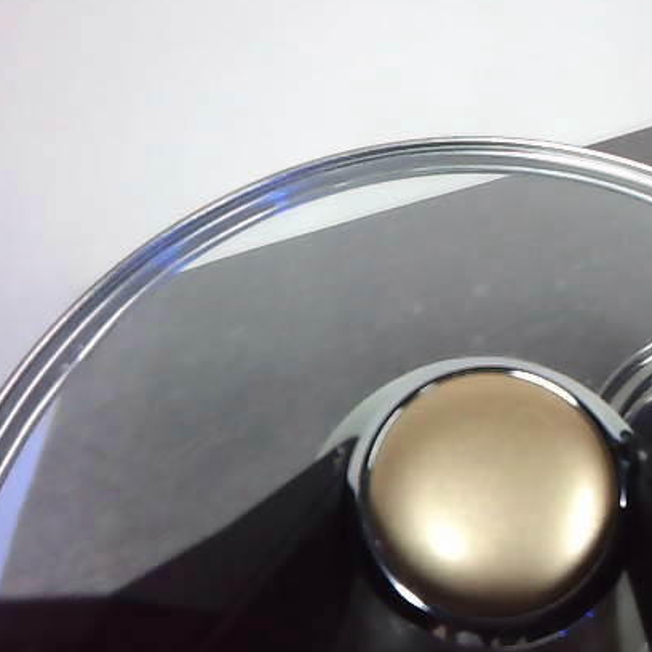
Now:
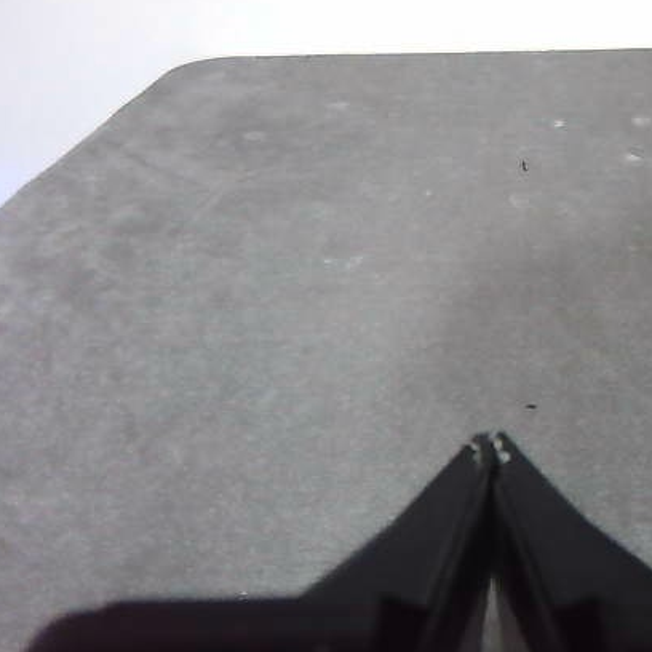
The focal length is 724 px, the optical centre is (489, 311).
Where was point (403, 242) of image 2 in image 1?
hidden
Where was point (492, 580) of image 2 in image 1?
on the gripper
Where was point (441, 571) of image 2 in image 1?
on the gripper
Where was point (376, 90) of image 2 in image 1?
[269, 306]
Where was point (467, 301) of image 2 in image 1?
hidden
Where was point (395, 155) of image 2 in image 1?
[305, 392]
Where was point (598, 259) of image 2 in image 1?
hidden
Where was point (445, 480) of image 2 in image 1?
on the gripper
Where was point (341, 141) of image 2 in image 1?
[258, 384]
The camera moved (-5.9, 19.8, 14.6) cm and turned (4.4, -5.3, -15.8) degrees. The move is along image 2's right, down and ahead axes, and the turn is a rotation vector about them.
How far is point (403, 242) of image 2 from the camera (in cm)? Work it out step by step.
Same point in image 1: hidden, so can't triangulate
Depth by eye ≈ 42.6 cm
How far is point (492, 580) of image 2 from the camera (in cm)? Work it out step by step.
Same point in image 1: it moves with the camera, so can't triangulate
Depth by eye ≈ 12.1 cm
